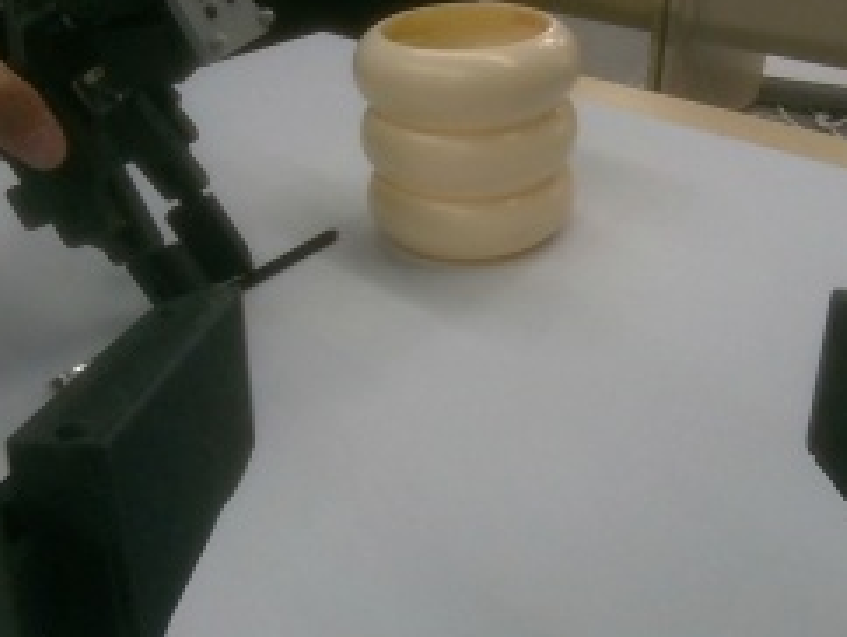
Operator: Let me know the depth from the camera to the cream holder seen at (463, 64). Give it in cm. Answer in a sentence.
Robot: The camera sees the cream holder seen at (463, 64) at a depth of 30.9 cm.
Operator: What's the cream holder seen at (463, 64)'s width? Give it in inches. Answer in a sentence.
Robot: Edge to edge, the cream holder seen at (463, 64) spans 3.7 in.
